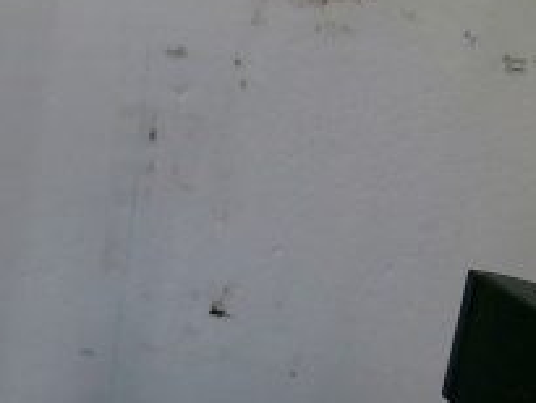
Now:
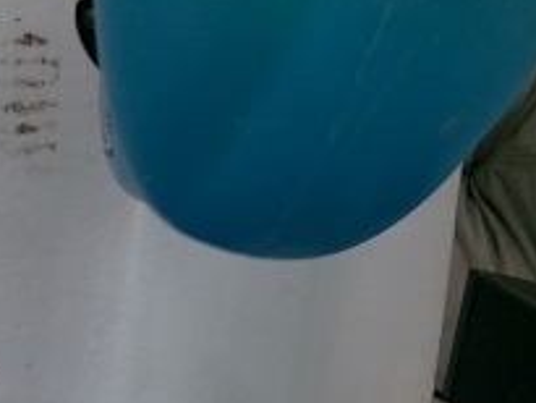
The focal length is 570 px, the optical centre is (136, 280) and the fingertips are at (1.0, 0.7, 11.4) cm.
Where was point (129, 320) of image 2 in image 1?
[424, 253]
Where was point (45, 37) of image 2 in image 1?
out of view
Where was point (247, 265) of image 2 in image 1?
out of view
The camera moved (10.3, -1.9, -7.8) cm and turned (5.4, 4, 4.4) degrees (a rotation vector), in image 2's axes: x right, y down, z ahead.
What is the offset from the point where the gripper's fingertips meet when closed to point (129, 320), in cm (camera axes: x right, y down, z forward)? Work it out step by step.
In image 1: (424, 253)
Lens distortion: small
Corrected for the turn = (424, 253) rotated by (-5.4, -4, -4.4) degrees = (374, 287)
Parallax in x = 374 − 129 = 245 px
Pixels from centre = 374 − 136 = 238 px
Depth = (focal length × move right − pixels from centre × move ahead) / parallax = (570 × 10.3 − 238 × (-7.8)) / 245 = (5871 − (-1856.4)) / 245 = 7727.4 / 245 = 31.5 cm
Right of the camera = (x − centre x) × depth / focal length = (129 − 136) × 31.5 / 570 = -0.4 cm
Down from the camera = (y − centre y) × depth / focal length = (320 − 280) × 31.5 / 570 = 2.2 cm
Offset = (right, down, depth) − fingertips = (-0.4, 2.2, 31.5) − (1.0, 0.7, 11.4) = (-1.4, 1.5, 20.1) cm
Would the fingertips close on that exact spot? no
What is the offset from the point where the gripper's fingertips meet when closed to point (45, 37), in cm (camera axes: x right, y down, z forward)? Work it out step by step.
In image 1: out of view, so can't triangulate
Depth by eye ≈ 29.3 cm
Right of the camera = (x − centre x) × depth / focal length = (45 − 136) × 29.3 / 570 = -4.7 cm
Down from the camera = (y − centre y) × depth / focal length = (37 − 280) × 29.3 / 570 = -12.5 cm
Offset = (right, down, depth) − fingertips = (-4.7, -12.5, 29.3) − (1.0, 0.7, 11.4) = (-5.7, -13.2, 17.9) cm
Would the fingertips close on that exact spot? no
